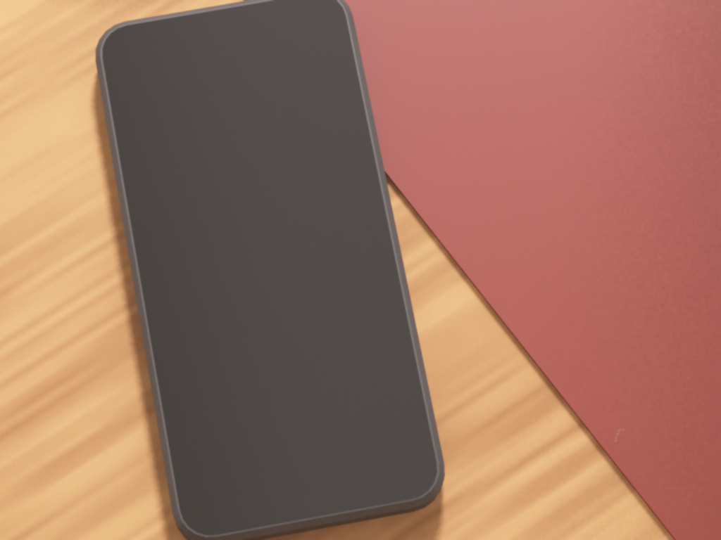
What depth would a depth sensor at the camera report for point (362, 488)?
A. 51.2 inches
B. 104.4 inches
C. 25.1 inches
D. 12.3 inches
C. 25.1 inches
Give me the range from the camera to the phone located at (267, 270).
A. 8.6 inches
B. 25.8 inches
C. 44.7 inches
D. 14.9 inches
B. 25.8 inches
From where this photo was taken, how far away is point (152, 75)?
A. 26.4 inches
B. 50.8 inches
A. 26.4 inches
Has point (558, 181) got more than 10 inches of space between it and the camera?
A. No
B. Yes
B. Yes
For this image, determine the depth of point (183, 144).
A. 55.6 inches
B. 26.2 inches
B. 26.2 inches
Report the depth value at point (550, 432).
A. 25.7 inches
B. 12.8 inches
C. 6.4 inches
A. 25.7 inches
